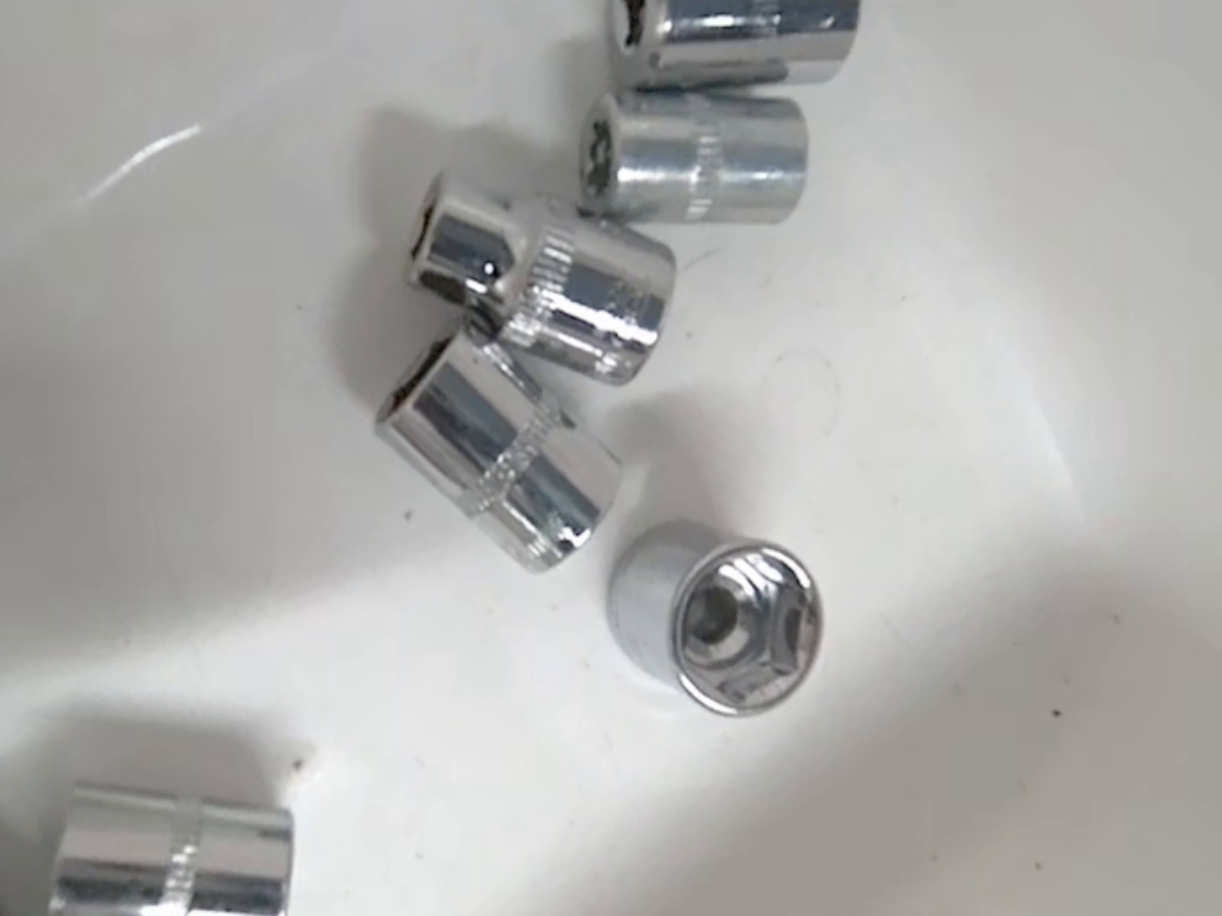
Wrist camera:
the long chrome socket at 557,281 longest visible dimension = 0.029m
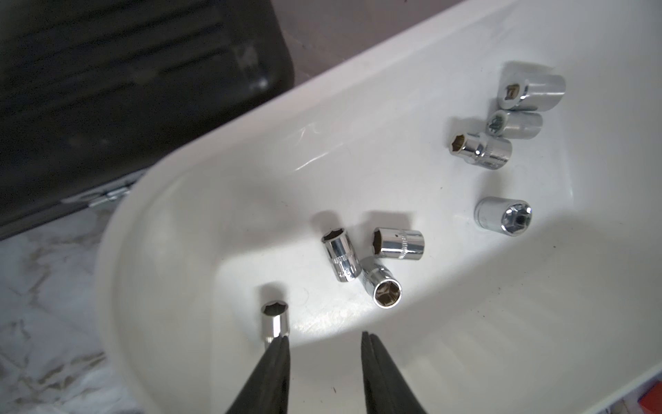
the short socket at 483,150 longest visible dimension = 0.032m
